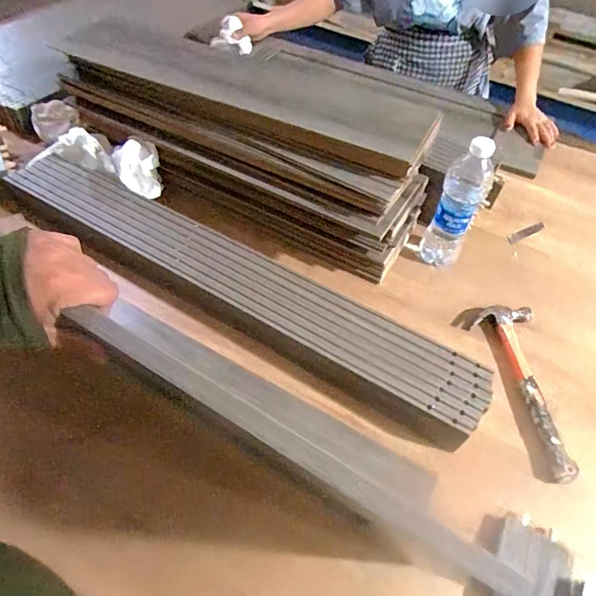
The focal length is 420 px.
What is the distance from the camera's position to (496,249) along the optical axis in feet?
2.62

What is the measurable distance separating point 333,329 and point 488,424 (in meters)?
0.25

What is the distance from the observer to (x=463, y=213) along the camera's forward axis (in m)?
0.66

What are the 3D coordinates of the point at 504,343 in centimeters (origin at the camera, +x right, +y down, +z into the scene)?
(31.7, 7.0, 64.2)

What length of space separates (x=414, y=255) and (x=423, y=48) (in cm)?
70.9

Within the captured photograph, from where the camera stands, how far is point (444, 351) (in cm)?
56.3

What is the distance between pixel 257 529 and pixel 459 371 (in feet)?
1.04

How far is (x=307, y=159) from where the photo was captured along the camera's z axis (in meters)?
0.62

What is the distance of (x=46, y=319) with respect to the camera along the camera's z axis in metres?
0.30

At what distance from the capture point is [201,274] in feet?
2.04

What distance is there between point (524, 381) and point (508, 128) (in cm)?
71.0

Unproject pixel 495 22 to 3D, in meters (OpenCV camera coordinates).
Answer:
(0.484, -0.674, 1.023)

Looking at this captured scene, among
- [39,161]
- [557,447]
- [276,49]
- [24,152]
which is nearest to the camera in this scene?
[557,447]

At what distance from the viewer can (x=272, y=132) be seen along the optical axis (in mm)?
639

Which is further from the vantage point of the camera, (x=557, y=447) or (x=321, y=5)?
(x=321, y=5)

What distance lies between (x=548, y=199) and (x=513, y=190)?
2.96 inches

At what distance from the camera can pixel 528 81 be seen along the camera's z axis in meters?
1.01

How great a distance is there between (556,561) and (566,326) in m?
0.39

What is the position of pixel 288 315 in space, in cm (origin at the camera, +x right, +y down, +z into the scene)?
(-1.3, 2.5, 58.4)

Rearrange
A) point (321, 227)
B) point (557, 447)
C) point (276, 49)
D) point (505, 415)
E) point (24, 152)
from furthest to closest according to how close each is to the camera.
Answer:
point (276, 49), point (24, 152), point (321, 227), point (505, 415), point (557, 447)

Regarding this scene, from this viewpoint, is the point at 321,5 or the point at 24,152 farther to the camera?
the point at 321,5

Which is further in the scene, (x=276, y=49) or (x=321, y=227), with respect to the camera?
(x=276, y=49)

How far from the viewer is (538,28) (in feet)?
3.38
